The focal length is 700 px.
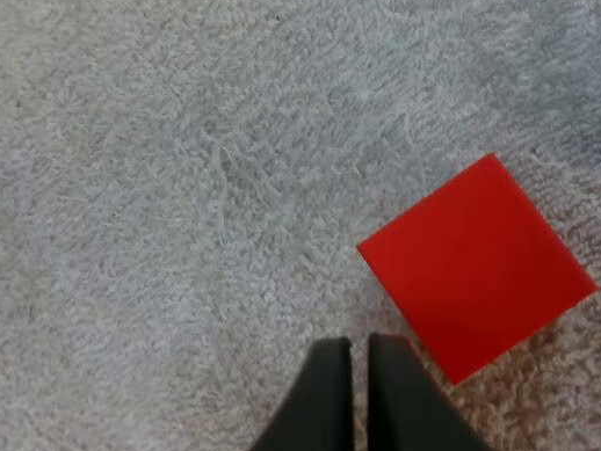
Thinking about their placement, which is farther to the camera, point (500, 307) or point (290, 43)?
point (290, 43)

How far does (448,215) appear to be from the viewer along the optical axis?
0.17m

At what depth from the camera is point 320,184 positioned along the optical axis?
216mm

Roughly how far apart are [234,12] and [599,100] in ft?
0.38

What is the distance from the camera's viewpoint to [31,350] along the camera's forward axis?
0.23 m

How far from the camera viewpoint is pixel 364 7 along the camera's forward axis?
0.724 ft

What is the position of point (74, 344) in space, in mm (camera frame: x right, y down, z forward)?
(-70, 37, 223)

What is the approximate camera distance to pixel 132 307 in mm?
222

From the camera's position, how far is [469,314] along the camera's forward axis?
0.530 ft

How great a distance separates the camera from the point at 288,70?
223 mm

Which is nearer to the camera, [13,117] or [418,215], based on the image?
[418,215]

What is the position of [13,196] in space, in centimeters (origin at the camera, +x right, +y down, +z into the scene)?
(-9.3, -0.9, 23.4)

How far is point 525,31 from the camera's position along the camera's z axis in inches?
8.30

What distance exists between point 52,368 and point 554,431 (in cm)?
15.0

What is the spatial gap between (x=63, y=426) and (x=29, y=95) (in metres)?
0.11

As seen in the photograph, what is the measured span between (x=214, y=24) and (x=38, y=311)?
0.352 feet

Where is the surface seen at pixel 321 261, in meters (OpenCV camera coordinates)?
(0.006, 0.011, 0.213)

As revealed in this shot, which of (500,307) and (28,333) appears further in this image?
(28,333)

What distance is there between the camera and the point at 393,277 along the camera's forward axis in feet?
0.55

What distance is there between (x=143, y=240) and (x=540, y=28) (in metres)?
0.14

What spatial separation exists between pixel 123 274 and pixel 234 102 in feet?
0.21
